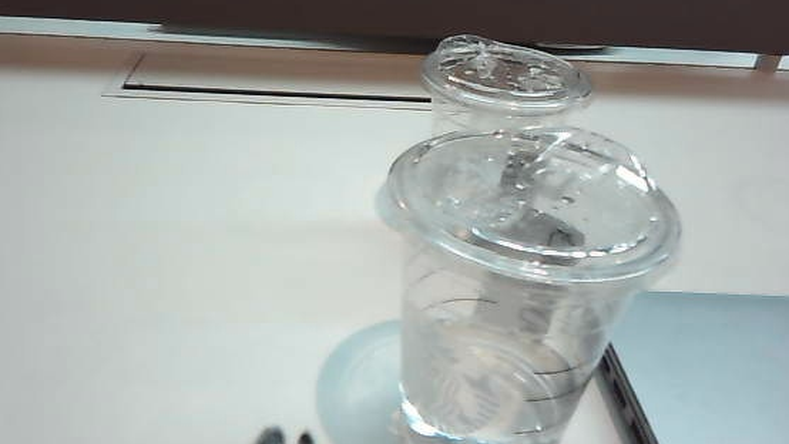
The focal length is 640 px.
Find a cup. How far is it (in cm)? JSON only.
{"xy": [487, 84], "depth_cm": 35.2}
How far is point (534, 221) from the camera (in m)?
0.202
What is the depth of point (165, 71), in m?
0.636
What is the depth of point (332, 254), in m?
0.394
